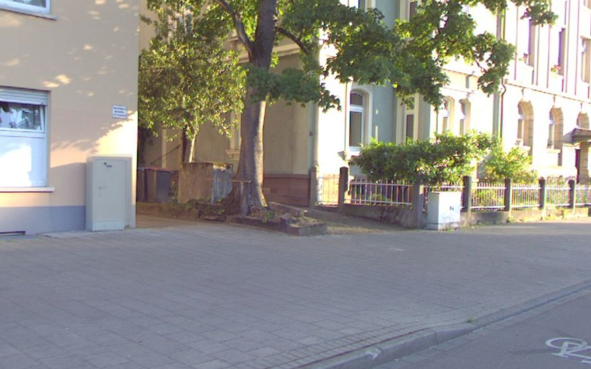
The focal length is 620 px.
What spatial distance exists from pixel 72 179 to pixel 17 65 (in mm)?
2336

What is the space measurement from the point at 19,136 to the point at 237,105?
752 cm

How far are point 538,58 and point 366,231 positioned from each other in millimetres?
19943

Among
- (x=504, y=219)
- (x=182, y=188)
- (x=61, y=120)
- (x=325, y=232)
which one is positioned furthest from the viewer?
(x=504, y=219)

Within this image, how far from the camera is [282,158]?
20.0 metres

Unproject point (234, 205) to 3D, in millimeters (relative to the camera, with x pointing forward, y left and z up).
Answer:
(14651, 1462, -467)

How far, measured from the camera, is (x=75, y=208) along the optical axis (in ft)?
37.9

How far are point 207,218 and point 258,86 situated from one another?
3860 millimetres

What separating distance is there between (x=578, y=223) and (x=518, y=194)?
180 cm

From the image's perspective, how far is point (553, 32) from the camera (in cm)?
3258

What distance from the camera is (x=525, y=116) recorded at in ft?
104

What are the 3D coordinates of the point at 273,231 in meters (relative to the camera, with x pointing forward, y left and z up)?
(13.45, 0.49, -0.96)

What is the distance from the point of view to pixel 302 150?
760 inches

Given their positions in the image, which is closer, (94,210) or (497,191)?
(94,210)

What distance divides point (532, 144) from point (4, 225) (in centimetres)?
2635

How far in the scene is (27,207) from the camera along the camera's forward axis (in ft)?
35.4

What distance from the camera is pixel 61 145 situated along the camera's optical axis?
11305 millimetres

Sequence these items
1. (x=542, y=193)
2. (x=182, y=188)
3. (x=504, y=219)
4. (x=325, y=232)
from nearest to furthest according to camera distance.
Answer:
(x=325, y=232), (x=182, y=188), (x=504, y=219), (x=542, y=193)

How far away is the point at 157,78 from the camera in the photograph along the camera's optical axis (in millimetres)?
16661

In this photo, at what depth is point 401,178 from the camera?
18.9m

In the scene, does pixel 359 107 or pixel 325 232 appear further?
pixel 359 107

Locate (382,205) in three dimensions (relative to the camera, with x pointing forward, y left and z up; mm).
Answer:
(17554, -2261, -552)

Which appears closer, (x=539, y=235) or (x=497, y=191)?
(x=539, y=235)
